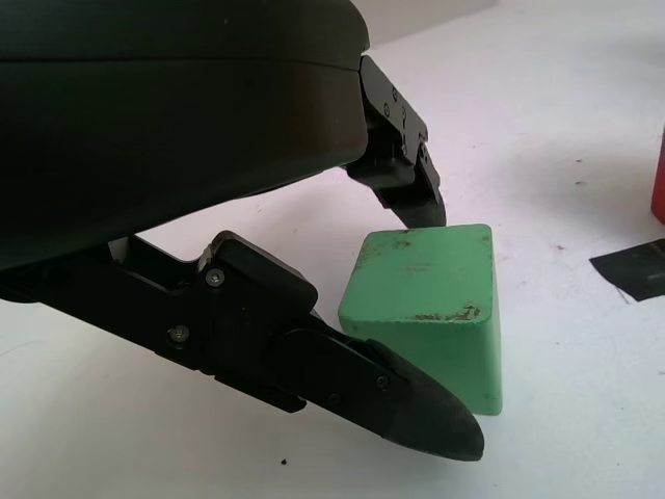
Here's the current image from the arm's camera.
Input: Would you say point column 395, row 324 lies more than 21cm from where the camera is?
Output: nope
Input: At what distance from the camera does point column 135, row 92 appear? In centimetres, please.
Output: 5.1
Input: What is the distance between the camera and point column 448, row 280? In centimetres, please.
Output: 12.4
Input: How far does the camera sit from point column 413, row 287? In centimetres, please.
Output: 12.5
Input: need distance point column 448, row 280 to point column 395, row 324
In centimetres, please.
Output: 2.2
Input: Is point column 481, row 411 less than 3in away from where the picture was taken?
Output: nope
